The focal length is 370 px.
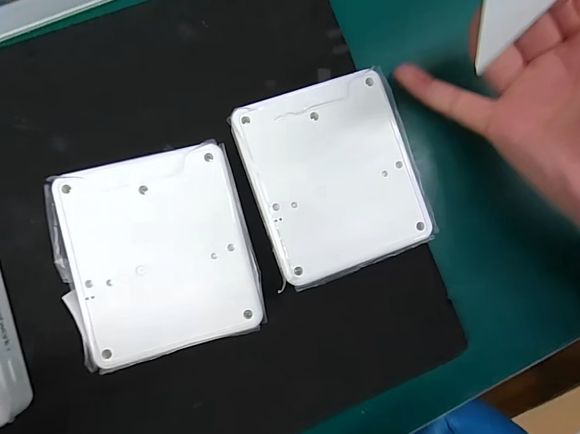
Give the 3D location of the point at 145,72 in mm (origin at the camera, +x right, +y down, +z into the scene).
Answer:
(-78, -78, 197)

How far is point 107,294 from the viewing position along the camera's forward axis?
175mm

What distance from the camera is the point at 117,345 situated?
17.5 cm

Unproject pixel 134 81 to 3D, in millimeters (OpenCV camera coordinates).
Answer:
(-84, -73, 197)

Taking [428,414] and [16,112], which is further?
[428,414]

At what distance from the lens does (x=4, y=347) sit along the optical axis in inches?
6.87

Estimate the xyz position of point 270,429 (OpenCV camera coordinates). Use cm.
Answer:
(-1.1, 11.5, 19.8)

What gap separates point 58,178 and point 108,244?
0.040 metres

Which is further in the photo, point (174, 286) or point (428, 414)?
point (428, 414)

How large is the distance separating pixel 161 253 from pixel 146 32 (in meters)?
0.119

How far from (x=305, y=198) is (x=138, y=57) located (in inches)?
4.65

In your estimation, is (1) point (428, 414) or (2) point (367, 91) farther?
(1) point (428, 414)

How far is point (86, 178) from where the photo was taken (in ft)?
0.577

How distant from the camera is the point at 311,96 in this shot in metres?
0.188

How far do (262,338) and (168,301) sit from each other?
0.178 feet

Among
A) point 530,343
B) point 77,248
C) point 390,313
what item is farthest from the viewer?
point 530,343

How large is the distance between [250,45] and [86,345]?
0.576 ft

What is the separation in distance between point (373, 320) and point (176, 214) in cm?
11.5

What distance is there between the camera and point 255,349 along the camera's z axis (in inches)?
7.74

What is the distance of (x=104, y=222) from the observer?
17.5 cm

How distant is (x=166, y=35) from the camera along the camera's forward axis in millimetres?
197

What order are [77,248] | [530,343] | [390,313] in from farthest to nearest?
[530,343], [390,313], [77,248]

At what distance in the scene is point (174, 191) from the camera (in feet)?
0.590
